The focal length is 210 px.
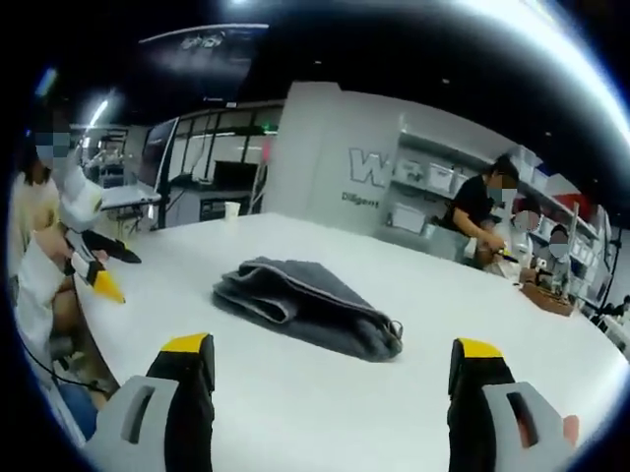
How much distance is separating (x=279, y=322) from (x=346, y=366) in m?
0.12

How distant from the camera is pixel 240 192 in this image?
254.0 centimetres

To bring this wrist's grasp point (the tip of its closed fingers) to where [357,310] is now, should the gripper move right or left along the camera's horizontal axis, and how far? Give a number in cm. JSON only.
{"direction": "right", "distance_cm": 4.0}

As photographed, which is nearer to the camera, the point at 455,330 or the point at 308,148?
the point at 455,330

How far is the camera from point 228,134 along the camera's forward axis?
11.169 feet

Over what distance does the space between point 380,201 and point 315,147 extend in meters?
1.16

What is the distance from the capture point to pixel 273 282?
319 mm

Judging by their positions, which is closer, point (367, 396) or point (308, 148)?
point (367, 396)

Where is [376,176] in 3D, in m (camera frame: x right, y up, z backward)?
(0.686, 0.932, -2.669)

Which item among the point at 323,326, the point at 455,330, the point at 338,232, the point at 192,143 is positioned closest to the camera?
the point at 323,326

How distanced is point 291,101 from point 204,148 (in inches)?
93.19

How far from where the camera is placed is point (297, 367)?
0.781ft

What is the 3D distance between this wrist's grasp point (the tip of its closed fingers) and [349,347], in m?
0.19

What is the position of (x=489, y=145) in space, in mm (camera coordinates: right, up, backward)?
(2443, 1495, -2113)

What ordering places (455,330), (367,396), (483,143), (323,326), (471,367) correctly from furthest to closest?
(483,143) → (455,330) → (323,326) → (367,396) → (471,367)

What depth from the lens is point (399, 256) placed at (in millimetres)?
935

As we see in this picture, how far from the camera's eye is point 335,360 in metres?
0.26

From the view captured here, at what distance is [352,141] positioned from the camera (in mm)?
2629

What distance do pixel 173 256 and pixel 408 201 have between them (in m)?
2.71

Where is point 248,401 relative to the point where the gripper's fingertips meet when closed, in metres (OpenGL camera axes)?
(-0.095, -0.115, -0.038)

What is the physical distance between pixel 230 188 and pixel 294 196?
0.92m

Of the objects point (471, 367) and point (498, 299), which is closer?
point (471, 367)

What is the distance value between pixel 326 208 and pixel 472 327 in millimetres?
2624

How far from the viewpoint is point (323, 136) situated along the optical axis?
261.4 cm

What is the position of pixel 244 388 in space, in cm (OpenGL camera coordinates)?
(-9.2, -16.4, -18.1)

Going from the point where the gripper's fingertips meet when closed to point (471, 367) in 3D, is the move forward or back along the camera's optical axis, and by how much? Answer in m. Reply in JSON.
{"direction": "back", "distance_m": 0.063}

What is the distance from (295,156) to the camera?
2.70 m
